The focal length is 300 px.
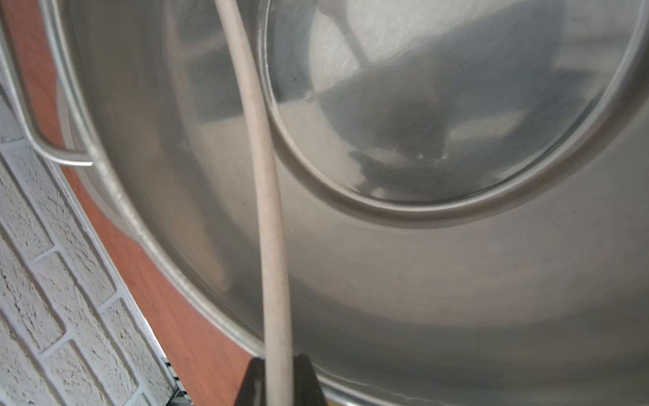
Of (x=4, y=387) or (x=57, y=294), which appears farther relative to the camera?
(x=57, y=294)

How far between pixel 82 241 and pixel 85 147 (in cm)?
44.6

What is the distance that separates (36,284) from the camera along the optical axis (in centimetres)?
37.5

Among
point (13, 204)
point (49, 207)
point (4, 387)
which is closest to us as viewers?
point (4, 387)

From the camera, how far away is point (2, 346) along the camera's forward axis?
0.330m

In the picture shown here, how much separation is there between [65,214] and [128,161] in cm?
43.6

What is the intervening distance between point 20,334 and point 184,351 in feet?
0.696

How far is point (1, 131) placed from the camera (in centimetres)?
37.0

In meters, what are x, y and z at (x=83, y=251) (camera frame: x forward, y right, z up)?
(0.441, -0.389, -0.074)

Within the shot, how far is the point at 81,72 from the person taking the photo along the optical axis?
0.110m

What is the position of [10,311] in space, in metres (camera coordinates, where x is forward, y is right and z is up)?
(0.343, -0.408, -0.132)

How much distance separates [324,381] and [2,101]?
57.2 cm

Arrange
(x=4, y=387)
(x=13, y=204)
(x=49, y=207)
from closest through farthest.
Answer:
(x=4, y=387), (x=13, y=204), (x=49, y=207)

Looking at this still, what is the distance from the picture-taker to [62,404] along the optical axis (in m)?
0.378

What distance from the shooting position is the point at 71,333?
40.4 centimetres

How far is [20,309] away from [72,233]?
115 millimetres

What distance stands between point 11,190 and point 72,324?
0.202 metres

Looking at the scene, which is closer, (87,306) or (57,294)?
(57,294)

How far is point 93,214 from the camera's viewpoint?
386 mm

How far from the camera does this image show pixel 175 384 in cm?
54.5

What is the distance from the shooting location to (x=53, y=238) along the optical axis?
0.405 meters

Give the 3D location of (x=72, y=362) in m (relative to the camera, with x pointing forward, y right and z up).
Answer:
(0.398, -0.365, -0.217)
